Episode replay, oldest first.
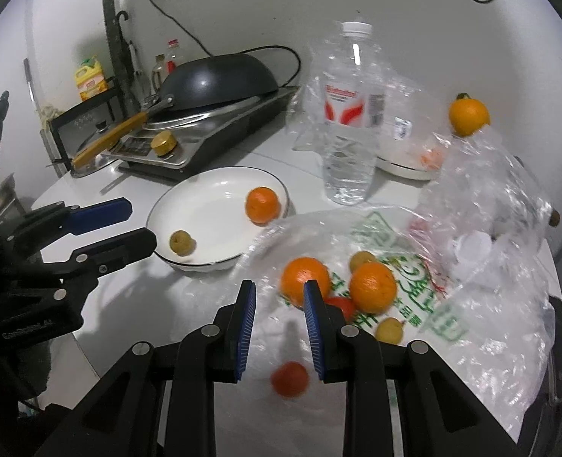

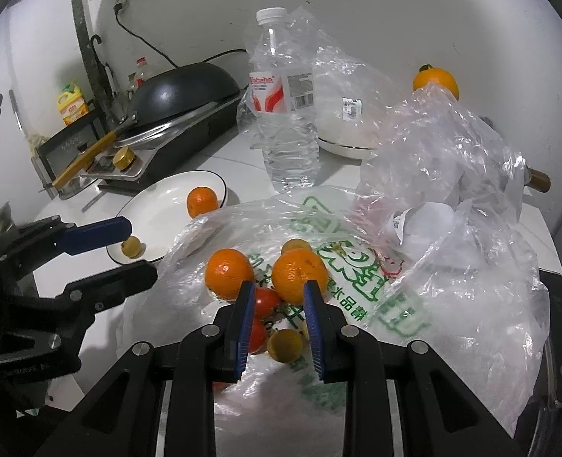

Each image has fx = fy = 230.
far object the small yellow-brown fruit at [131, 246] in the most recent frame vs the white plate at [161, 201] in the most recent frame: the white plate
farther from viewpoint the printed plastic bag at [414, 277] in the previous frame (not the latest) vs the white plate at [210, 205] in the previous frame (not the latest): the white plate
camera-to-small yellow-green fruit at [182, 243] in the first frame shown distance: 0.236 m
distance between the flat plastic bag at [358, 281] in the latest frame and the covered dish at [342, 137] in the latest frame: 0.206 m
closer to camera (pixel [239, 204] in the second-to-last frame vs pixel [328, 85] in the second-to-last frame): pixel [328, 85] in the second-to-last frame
